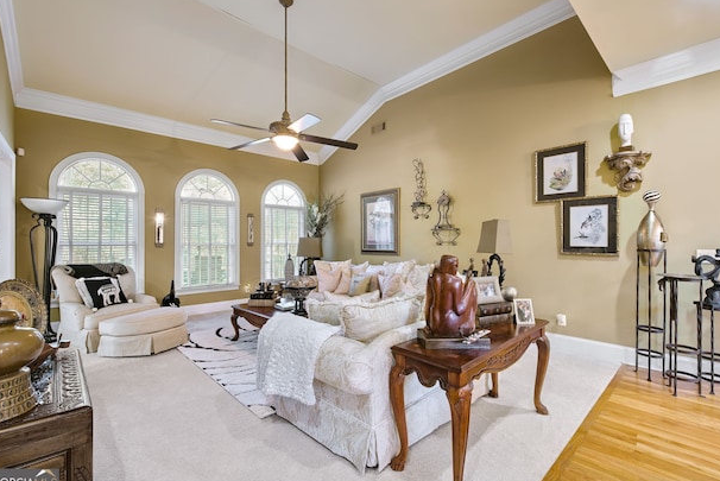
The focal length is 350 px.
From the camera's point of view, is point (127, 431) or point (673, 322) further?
point (673, 322)

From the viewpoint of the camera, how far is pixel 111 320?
403cm

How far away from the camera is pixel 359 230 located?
6.79 m

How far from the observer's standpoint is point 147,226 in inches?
226

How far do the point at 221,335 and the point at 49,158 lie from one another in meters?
3.47

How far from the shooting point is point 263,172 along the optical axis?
703 cm

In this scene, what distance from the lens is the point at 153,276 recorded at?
5802 millimetres

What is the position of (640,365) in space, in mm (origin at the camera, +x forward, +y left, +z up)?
(3563, -2889, -1282)

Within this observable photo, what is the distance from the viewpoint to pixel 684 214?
3.31 meters

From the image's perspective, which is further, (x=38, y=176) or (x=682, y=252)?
(x=38, y=176)

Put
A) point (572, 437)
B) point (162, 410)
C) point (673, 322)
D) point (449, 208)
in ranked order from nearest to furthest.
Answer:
point (572, 437)
point (162, 410)
point (673, 322)
point (449, 208)

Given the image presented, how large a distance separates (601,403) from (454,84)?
4.33 m

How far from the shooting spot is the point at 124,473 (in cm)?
202

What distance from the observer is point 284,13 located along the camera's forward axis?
425cm

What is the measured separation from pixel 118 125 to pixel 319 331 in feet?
17.5

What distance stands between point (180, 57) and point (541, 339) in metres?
5.44

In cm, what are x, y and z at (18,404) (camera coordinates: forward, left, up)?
(149, 144, -69)

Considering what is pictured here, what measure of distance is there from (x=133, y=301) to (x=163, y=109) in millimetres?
3024

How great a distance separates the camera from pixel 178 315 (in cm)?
445

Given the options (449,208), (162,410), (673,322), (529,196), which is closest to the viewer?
(162,410)

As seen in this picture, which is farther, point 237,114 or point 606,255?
point 237,114

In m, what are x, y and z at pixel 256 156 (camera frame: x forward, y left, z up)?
(6.95, 2.06, 1.67)

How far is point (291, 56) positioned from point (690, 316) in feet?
18.7
